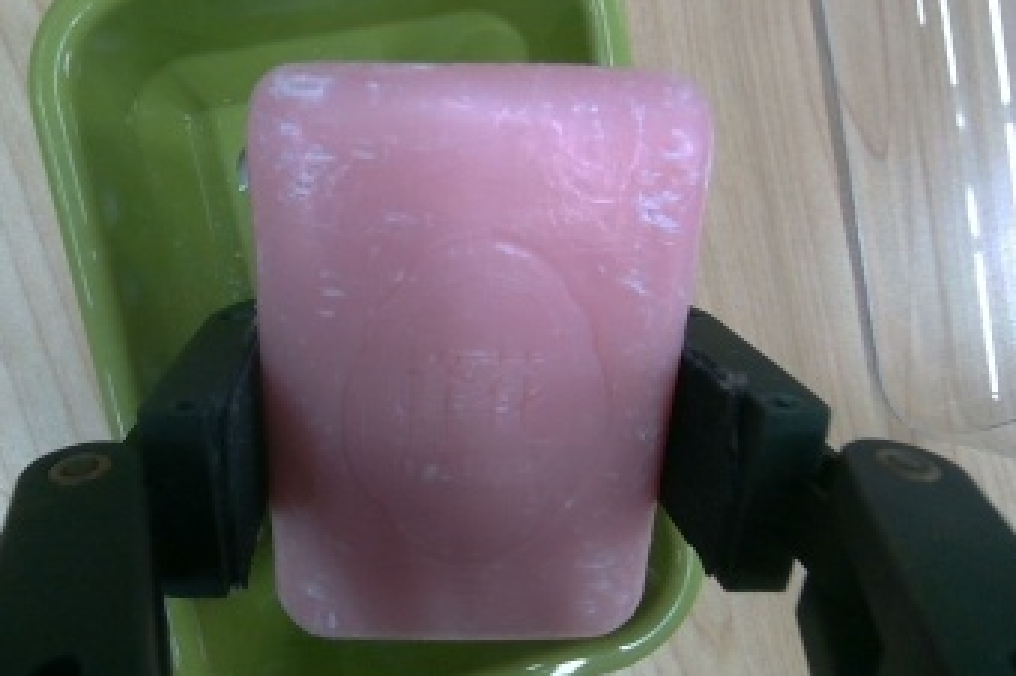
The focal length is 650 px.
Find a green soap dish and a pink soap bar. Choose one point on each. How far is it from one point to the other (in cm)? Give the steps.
Green soap dish: at (159, 37), depth ≈ 10.3 cm
Pink soap bar: at (476, 192), depth ≈ 6.1 cm
Gap in the image plane ≈ 5.7 cm
Depth gap = 10.3 − 6.1 = 4.2 cm
Distance = √(gap in the image plane² + depth gap²) = √(5.7² + 4.2²) = 7.1 cm
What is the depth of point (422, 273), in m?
0.063
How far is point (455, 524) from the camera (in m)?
0.071
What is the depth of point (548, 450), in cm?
6.8
